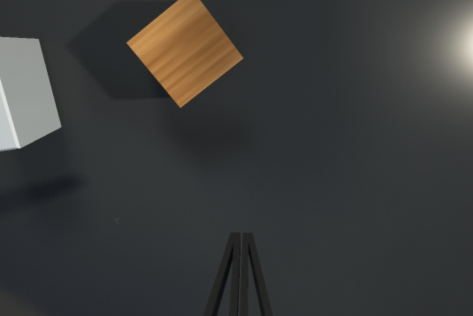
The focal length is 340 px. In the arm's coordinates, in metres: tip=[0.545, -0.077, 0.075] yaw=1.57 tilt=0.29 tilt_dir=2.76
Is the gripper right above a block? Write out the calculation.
Block: pixel (185, 49)
Going straight down, the gripper lands at: (231, 167)
Error right in the picture ≈ -0.017 m
Error up in the picture ≈ 0.055 m
Picture right, in the arm's axes = (cos(yaw), sin(yaw)) = (cos(1.57), sin(1.57)) = (0.001, 1.000)
Picture up, in the arm's axes = (-sin(yaw), cos(yaw)) = (-1.000, 0.001)
Move = error right · picture right + error up · picture up = -0.017 · (0.001, 1.000) + 0.055 · (-1.000, 0.001) = (-0.055, -0.017) m
New position = tip + move = (0.545, -0.077) + (-0.055, -0.017) = (0.490, -0.094) m
Distance to move = √((-0.055)² + (-0.017)²) = 0.058 m
Lined up (within 0.02 m)? 0.058 ≥ 0.02, so no
